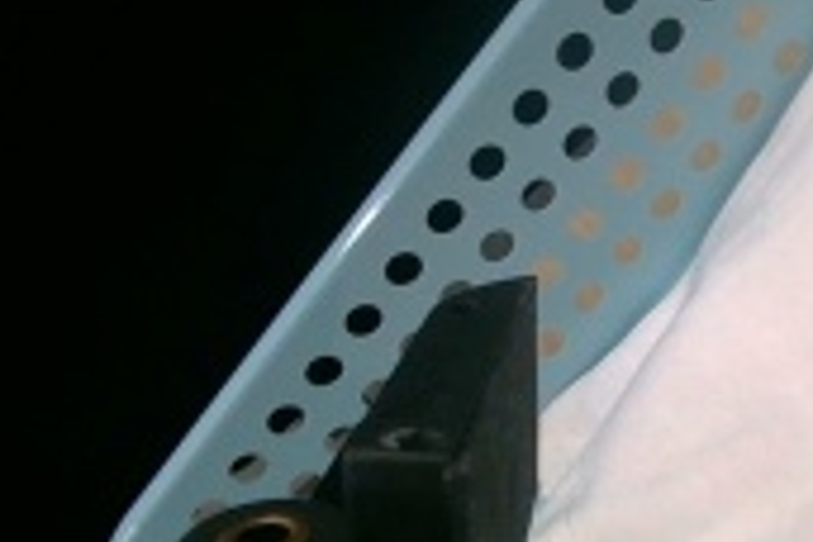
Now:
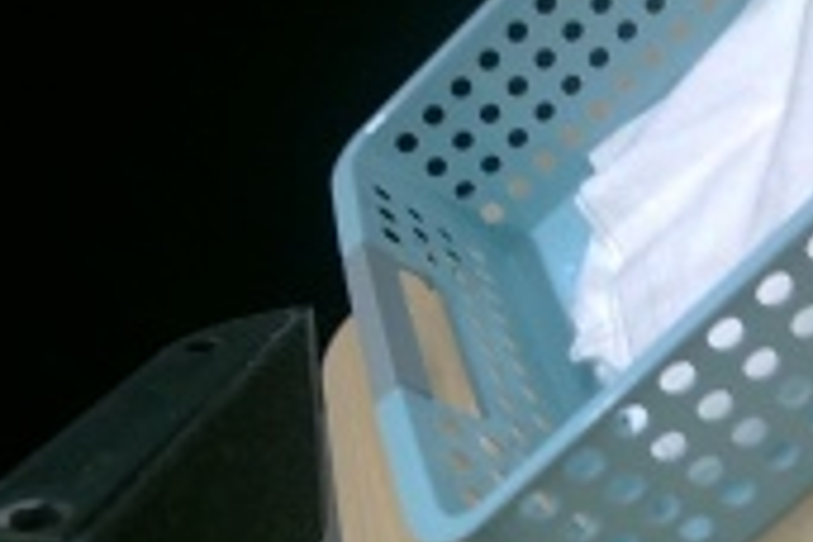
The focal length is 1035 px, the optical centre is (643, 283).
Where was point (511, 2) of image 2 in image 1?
[347, 279]
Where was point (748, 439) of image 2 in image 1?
out of view
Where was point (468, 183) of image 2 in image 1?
hidden
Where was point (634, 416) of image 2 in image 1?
out of view
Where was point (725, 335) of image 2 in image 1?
out of view
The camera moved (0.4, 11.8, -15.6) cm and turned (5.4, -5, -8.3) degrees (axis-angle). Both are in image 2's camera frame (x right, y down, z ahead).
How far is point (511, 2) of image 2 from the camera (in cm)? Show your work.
In image 1: (347, 279)
Lens distortion: small
With the camera's turn undone = (347, 279) rotated by (-5.4, 5, 8.3) degrees = (438, 340)
Disparity in y = 340 - 2 = 338 px
Pixels from centre = 340 - 283 = 57 px
Depth = (focal length * move down - pixels from centre * move ahead) / disparity = (1035 * 11.8 - 57 * (-15.6)) / 338 = (12213 - (-889.2)) / 338 = 13102.2 / 338 = 38.8 cm
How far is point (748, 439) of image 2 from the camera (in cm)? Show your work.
In image 1: out of view, so can't triangulate
Depth ~ 26.2 cm
